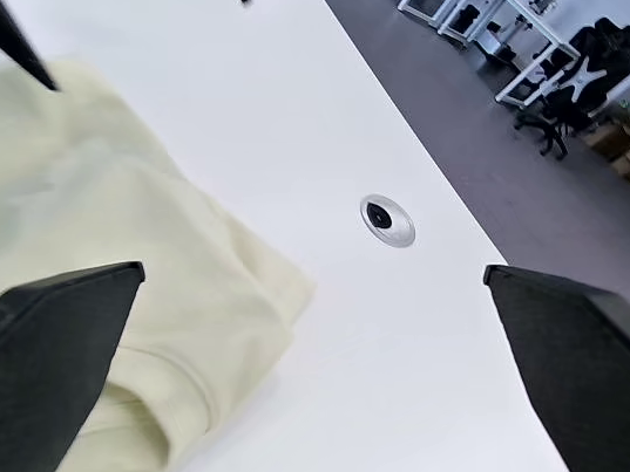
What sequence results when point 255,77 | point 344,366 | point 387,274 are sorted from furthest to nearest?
1. point 255,77
2. point 387,274
3. point 344,366

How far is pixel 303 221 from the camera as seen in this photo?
265mm

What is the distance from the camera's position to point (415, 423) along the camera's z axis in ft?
0.685

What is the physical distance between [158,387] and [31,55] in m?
0.142

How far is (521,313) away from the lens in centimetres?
8.2

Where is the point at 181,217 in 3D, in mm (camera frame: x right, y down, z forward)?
(-74, -10, 197)

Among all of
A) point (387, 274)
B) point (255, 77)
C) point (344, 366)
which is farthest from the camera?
point (255, 77)

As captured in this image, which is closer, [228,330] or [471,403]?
[228,330]

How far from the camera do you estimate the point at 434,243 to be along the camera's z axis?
330 millimetres

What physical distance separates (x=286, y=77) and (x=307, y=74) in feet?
0.129

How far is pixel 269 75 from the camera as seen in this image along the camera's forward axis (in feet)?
1.196

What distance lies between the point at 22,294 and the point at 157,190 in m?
0.149

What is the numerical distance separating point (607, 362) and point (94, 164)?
22.7 centimetres

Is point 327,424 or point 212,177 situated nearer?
point 327,424

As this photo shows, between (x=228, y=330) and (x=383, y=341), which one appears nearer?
(x=228, y=330)

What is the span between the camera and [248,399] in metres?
0.170

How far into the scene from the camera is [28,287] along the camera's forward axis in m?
0.064

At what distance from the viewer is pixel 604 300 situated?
0.063 metres

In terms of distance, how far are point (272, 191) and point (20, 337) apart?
0.222 meters

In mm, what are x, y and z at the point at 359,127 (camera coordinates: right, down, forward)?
(48, -118, 391)

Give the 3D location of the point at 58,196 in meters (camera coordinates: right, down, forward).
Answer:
(-0.126, -0.019, 0.177)

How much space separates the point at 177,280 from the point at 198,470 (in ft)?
0.282

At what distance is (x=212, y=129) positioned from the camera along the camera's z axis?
27.7 cm
